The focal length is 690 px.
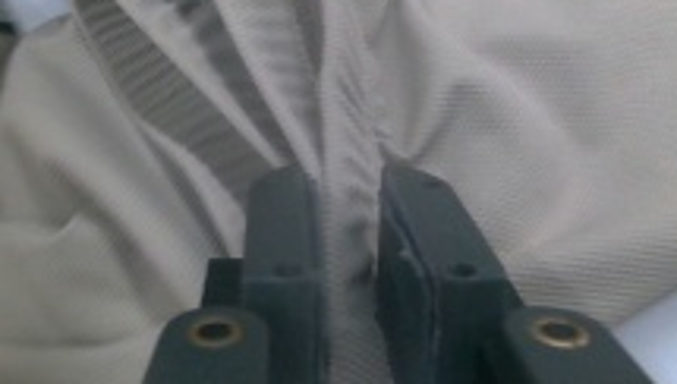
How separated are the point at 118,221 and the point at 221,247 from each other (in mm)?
20

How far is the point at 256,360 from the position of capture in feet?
0.204

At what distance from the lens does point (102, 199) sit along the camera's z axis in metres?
0.123

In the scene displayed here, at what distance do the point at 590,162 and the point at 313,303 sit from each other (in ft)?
0.269

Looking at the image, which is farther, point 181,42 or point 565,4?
point 565,4

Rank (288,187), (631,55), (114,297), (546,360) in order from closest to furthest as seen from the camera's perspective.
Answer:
(546,360), (288,187), (114,297), (631,55)

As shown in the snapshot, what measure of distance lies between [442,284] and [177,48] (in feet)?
0.254

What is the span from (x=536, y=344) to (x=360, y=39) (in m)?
0.084

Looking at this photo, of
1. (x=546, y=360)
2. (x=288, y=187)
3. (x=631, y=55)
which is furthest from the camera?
(x=631, y=55)

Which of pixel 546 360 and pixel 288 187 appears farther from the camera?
pixel 288 187

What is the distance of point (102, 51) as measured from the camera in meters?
0.137

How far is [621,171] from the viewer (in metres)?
0.134

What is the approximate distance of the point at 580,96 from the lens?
14.5 centimetres

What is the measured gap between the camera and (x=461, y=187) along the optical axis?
0.129 meters

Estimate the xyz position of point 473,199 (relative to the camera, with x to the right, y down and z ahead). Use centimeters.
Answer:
(2.4, 0.1, 12.8)

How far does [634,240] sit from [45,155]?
0.363 feet

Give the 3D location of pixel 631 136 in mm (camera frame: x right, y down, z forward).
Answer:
(57, -11, 139)

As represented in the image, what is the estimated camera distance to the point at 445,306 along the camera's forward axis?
0.074 metres

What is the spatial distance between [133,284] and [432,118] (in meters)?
0.064

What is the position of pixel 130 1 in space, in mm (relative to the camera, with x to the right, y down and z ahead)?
(-40, -36, 128)

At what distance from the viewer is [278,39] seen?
128 millimetres

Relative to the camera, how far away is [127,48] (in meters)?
0.134
